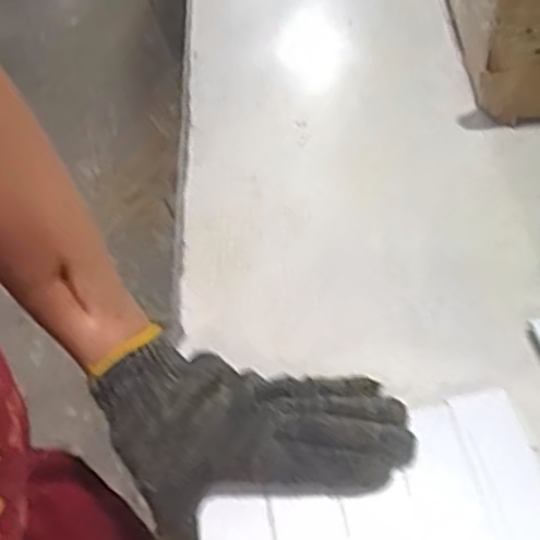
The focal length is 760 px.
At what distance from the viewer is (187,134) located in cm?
70.3

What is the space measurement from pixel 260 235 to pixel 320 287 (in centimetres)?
7.2

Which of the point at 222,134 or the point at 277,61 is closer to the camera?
the point at 222,134

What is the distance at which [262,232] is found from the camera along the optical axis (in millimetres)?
602

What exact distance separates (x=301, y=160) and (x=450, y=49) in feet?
0.694

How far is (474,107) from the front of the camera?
675mm

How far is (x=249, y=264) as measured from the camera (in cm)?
58.1

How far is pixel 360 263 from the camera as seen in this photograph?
57.7 cm

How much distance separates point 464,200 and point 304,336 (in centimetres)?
19.1

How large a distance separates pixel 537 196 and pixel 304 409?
276mm

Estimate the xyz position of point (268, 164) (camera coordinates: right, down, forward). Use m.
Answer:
(0.000, -0.091, 0.668)

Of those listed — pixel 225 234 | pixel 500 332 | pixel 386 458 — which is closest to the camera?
pixel 386 458

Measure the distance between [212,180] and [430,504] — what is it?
0.340 meters

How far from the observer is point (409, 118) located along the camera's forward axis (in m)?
0.691

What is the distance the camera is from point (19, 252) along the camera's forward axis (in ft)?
1.440

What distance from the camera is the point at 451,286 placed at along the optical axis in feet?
1.813

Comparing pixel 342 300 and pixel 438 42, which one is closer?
pixel 342 300

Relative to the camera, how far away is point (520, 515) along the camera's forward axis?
406 millimetres

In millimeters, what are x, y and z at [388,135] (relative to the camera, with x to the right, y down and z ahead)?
(107, -120, 681)

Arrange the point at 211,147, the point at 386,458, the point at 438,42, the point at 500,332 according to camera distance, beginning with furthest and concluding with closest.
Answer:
the point at 438,42 > the point at 211,147 > the point at 500,332 > the point at 386,458

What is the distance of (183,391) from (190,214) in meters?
0.214

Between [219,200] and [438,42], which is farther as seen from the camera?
[438,42]

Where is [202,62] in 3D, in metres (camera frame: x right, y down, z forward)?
(-0.065, -0.206, 0.788)
